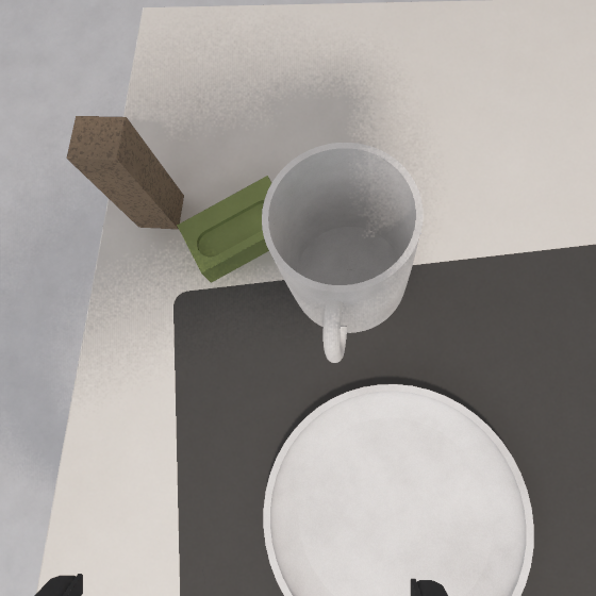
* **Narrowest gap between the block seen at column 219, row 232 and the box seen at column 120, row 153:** 1.0 cm
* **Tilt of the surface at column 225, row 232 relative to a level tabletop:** 0 deg
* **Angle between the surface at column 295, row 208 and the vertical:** 0 deg
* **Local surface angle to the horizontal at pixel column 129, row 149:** 90 deg
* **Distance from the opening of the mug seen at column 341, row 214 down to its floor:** 11.8 cm
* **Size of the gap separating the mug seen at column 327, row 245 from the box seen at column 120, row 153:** 10.1 cm
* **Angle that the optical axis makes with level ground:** 74 deg
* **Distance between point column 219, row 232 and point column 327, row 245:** 8.4 cm
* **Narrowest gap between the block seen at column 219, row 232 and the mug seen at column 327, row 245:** 0.9 cm
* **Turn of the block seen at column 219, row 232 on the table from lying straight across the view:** 28 deg
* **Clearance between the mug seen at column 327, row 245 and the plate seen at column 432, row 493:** 2.7 cm
